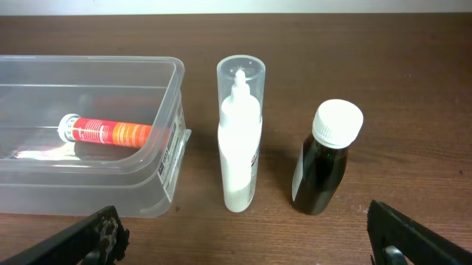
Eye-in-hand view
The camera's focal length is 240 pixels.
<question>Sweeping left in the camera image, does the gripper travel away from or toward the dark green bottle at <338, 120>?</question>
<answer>away from</answer>
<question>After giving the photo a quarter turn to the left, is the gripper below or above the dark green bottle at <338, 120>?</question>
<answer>below</answer>
